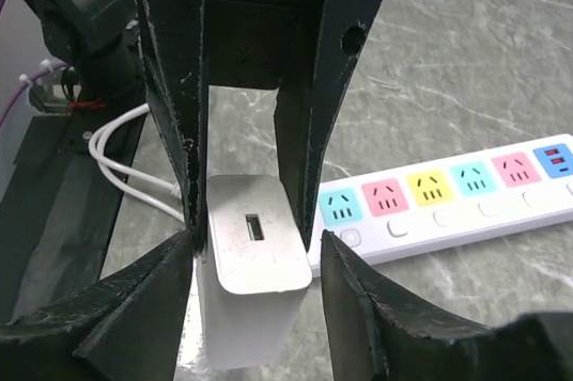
Q1. Suppose I rotate this shot 90° clockwise to make it portrait. Will the white square plug adapter sit higher or lower in the frame than the white power strip?
a. lower b. higher
A1. b

Q2. A mislabeled point sits on the white square plug adapter although it was supposed to mark the white power strip. Is the mistake an offset to the left or right?
a. right b. left
A2. b

Q3. Is the sign of range_to(the white square plug adapter) minus range_to(the white power strip) positive or negative?
a. positive b. negative
A3. b

Q4. If depth keying removed only the more distant of the white square plug adapter and the white power strip, would the white power strip stay in the picture?
a. yes b. no
A4. b

